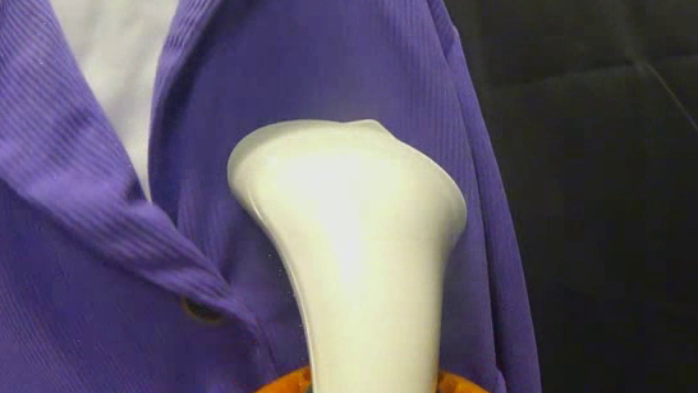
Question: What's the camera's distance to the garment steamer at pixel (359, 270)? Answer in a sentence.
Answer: From the viewpoint of this photo, the garment steamer at pixel (359, 270) is 4.5 in away.

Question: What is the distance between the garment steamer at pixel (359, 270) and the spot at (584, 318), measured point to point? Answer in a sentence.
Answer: Taking depth into account, the garment steamer at pixel (359, 270) and the spot at (584, 318) are 21.0 in apart.

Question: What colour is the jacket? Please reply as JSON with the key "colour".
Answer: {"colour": "purple"}

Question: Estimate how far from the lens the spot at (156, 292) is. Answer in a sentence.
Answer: The z-distance from the camera to the spot at (156, 292) is 5.3 in.

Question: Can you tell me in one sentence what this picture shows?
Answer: A smooth white object with a wide, flared head is held up in front of a purple ribbed jacket, with bits of orange visible at the bottom edge.

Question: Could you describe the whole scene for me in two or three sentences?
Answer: A purple ribbed jacket with a lapel and a dark button fills much of the view, with white fabric showing at its open neck. In front of it is a smooth white object with a flared top, and orange parts show on either side of it at the bottom. The background on the right is black.

